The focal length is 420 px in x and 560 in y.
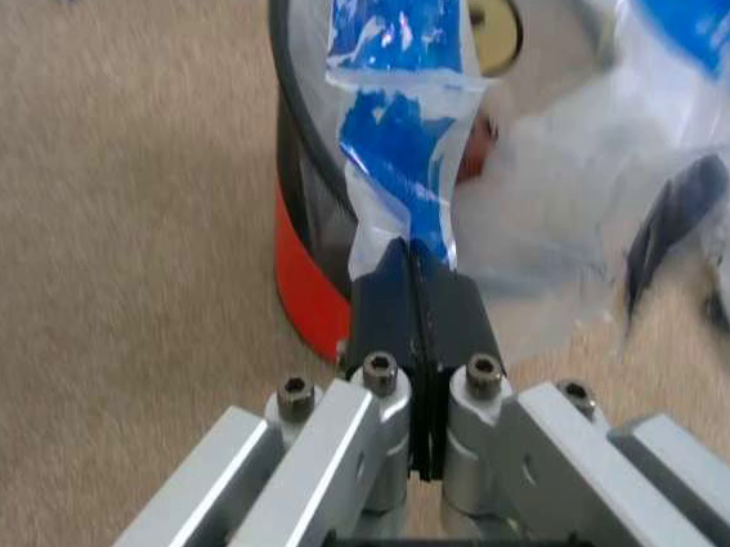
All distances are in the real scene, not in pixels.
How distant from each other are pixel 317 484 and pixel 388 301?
56 millimetres

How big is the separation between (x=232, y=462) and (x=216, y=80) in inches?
18.95

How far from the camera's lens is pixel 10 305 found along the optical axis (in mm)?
370

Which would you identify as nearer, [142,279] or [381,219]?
[381,219]

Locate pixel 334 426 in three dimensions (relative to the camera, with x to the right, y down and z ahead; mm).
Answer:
(-5, 20, 74)

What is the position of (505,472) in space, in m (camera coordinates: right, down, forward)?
(0.027, 0.029, 0.080)

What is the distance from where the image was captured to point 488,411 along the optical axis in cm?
8.5

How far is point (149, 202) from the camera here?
42.7 centimetres

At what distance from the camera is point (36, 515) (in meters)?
0.34

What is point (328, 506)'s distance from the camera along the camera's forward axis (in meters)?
0.07

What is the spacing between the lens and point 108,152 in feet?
1.41

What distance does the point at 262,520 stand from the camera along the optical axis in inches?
2.36

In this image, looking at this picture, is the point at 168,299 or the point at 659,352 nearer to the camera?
the point at 168,299

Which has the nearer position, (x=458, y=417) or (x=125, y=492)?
(x=458, y=417)

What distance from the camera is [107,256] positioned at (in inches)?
15.83

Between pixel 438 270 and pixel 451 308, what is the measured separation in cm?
1.6

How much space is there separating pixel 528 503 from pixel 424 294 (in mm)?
52
